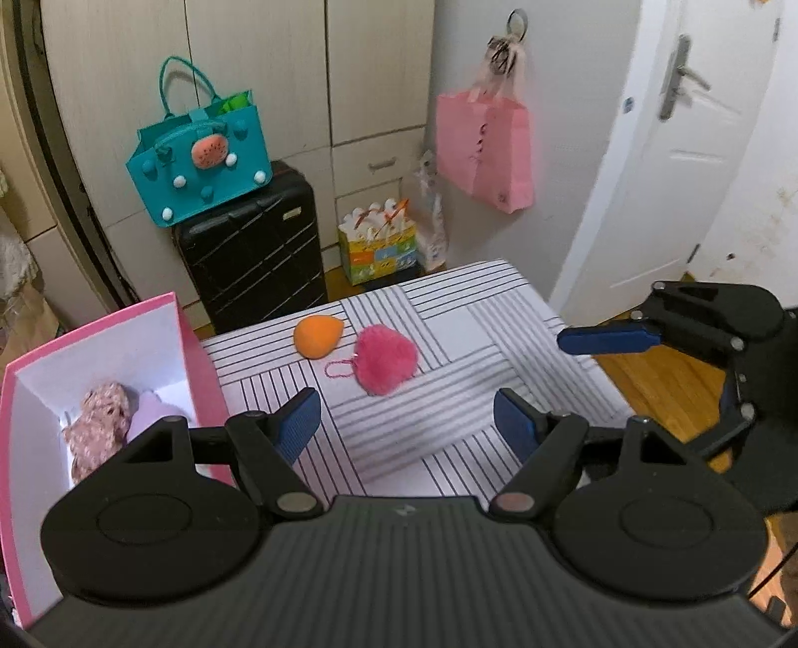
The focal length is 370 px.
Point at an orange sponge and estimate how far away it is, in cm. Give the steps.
Location: (318, 337)
Opposite edges: (292, 335), (340, 339)
Apparent size = √((340 − 292)² + (339 − 335)²) = 48 px
Physical size ≈ 4.6 cm
Distance from the camera = focal length × physical size ÷ apparent size = 370 × 4.6 ÷ 48 = 35.5 cm
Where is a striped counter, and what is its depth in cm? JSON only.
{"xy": [489, 319], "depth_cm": 40.2}
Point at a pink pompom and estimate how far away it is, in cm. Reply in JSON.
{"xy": [386, 358], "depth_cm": 32.1}
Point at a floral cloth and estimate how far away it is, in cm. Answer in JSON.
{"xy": [98, 423], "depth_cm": 21.6}
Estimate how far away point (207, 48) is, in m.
0.615
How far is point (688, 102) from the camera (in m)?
0.588
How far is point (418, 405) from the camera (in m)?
0.326
